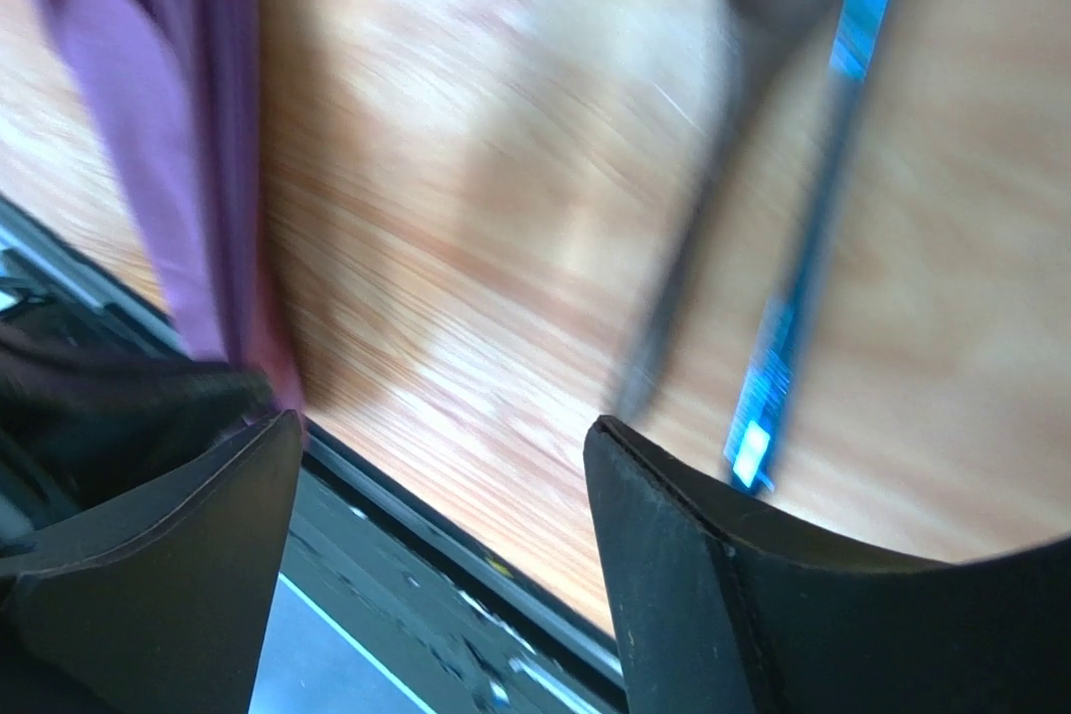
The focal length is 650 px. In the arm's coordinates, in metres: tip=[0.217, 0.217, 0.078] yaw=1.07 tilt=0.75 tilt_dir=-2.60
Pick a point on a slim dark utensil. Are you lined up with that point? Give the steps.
Slim dark utensil: at (764, 38)
Spot straight below the gripper: (583, 317)
Offset right in the image ≈ 0.036 m
Offset up in the image ≈ 0.078 m
Image right, in the arm's axes = (cos(yaw), sin(yaw)) = (cos(1.07), sin(1.07)) = (0.480, 0.877)
Image up, in the arm's axes = (-sin(yaw), cos(yaw)) = (-0.877, 0.480)
Move = offset right × image right + offset up × image up = 0.036 × (0.480, 0.877) + 0.078 × (-0.877, 0.480) = (-0.051, 0.069) m
New position = tip + move = (0.217, 0.217) + (-0.051, 0.069) = (0.166, 0.286) m
Length of the move = √((-0.051)² + 0.069²) = 0.086 m
Lined up (within 0.02 m)? 0.086 ≥ 0.02, so no
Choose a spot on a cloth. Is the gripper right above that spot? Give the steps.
Cloth: at (156, 46)
Spot straight below the gripper: (583, 317)
Offset right in the image ≈ -0.200 m
Offset up in the image ≈ 0.066 m
Image right, in the arm's axes = (cos(yaw), sin(yaw)) = (cos(1.07), sin(1.07)) = (0.480, 0.877)
Image up, in the arm's axes = (-sin(yaw), cos(yaw)) = (-0.877, 0.480)
Move = offset right × image right + offset up × image up = -0.200 × (0.480, 0.877) + 0.066 × (-0.877, 0.480) = (-0.154, -0.144) m
New position = tip + move = (0.217, 0.217) + (-0.154, -0.144) = (0.063, 0.073) m
Length of the move = √((-0.154)² + (-0.144)²) = 0.211 m
Lined up (within 0.02 m)? 0.211 ≥ 0.02, so no
